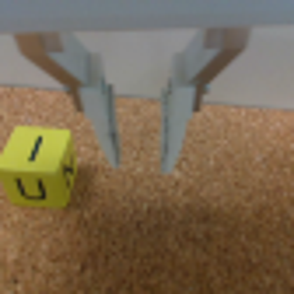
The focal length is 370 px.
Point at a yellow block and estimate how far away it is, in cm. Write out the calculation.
Location: (36, 166)
Endpoints: (38, 127), (38, 204)
Span in the image = 204 - 127 = 77 px
Actual span ≈ 4.5 cm
Distance from the camera = focal length * actual span / span in the image = 370 * 4.5 / 77 = 21.6 cm
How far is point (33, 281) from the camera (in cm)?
19.5
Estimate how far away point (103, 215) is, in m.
0.22
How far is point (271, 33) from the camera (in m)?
0.26
